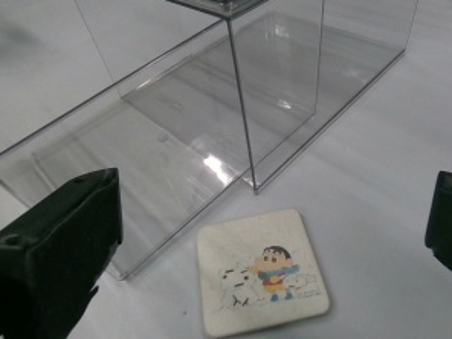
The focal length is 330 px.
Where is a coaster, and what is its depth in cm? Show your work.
Position in the image: (260, 280)
Edges: (200, 284), (315, 260)
Span in pixels = √((315 − 200)² + (284 − 260)²) = 117 px
Real span ≈ 5.8 cm
Distance from the camera = focal length × real span / span in pixels = 330 × 5.8 / 117 = 16.4 cm
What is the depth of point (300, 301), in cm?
15.0
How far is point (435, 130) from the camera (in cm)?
21.7
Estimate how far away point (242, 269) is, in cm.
16.4
